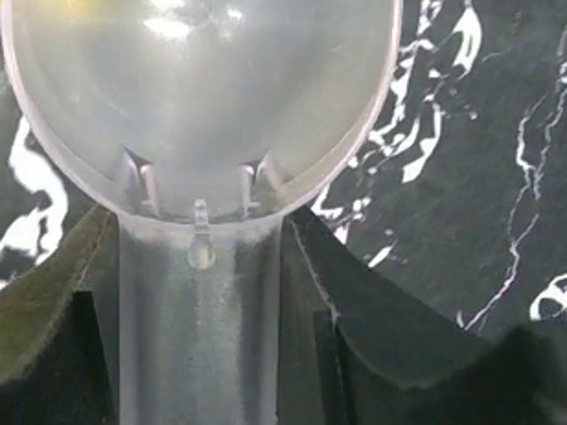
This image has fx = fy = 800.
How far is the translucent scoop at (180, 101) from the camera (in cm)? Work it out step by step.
True size ≈ 5.4 cm
Endpoints: (21, 101), (380, 101)
Apparent size = 380 - 21 = 359 px
Depth = focal length · true size / apparent size = 800 · 5.4 / 359 = 12.0 cm
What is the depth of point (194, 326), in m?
0.117
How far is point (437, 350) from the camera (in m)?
0.076
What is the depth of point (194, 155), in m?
0.116
